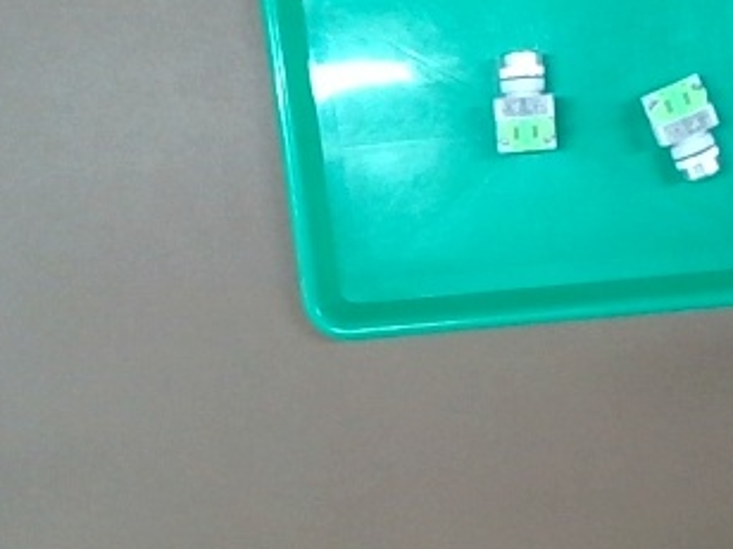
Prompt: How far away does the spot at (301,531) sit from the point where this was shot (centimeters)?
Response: about 67.6 cm

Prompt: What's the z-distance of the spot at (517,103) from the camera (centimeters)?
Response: about 57.4 cm

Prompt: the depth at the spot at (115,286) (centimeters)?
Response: about 67.1 cm

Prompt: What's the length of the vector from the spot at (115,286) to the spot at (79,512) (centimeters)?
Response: about 17.2 cm

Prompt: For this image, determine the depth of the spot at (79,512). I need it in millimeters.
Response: about 704 mm

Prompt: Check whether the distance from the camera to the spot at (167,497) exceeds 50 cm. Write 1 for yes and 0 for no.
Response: 1

